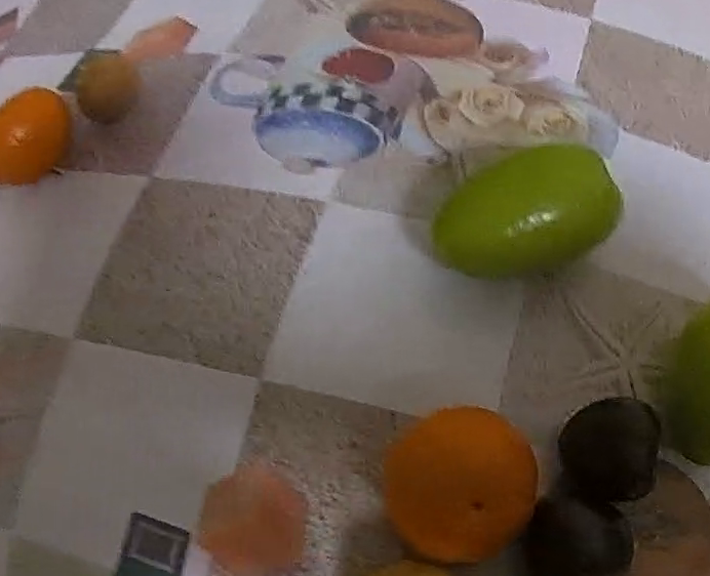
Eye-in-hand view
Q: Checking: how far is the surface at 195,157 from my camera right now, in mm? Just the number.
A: 219
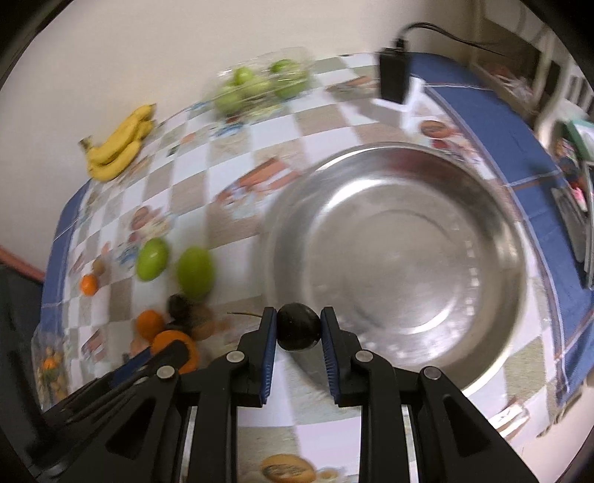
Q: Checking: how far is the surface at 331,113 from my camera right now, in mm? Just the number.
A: 271
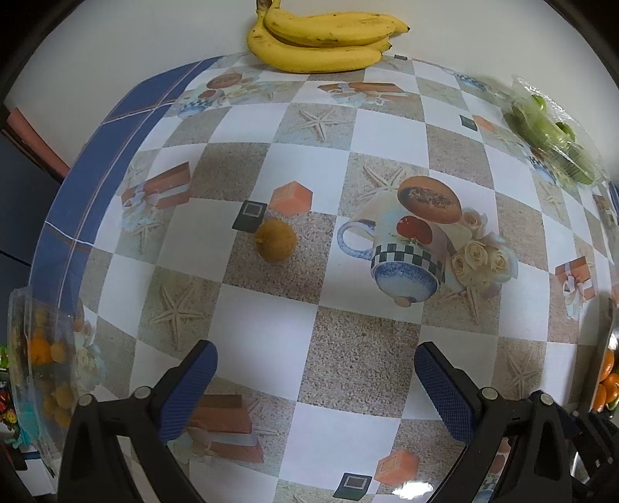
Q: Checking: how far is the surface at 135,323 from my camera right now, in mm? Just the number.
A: 149
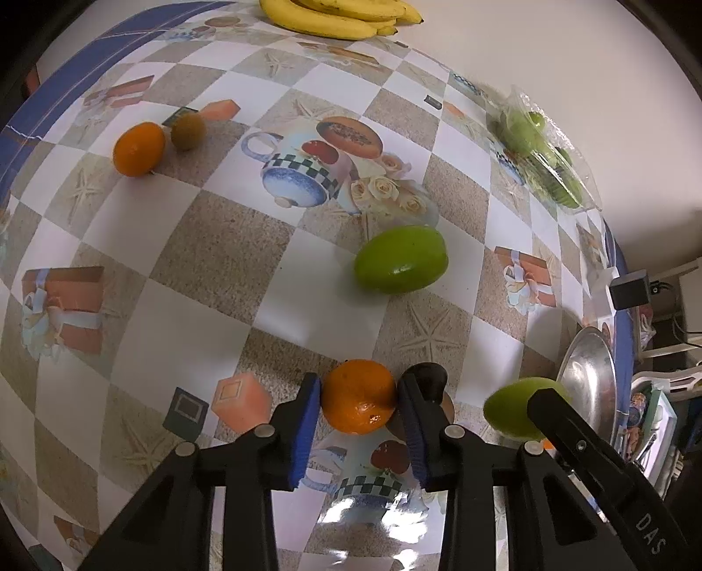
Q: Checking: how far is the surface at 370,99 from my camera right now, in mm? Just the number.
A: 190
